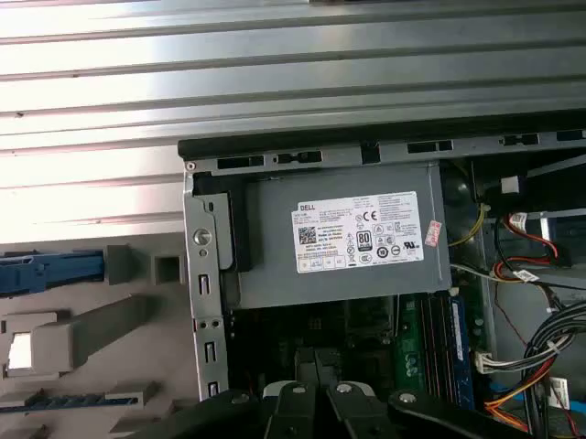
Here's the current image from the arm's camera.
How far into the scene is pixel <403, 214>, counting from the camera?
approx. 22.0 cm
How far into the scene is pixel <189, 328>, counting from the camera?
approx. 36.4 cm
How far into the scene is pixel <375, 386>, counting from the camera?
approx. 35.1 cm
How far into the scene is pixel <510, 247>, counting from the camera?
approx. 35.1 cm
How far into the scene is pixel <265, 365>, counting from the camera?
approx. 35.3 cm
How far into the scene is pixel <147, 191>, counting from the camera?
approx. 37.5 cm
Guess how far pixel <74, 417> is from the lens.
approx. 35.6 cm
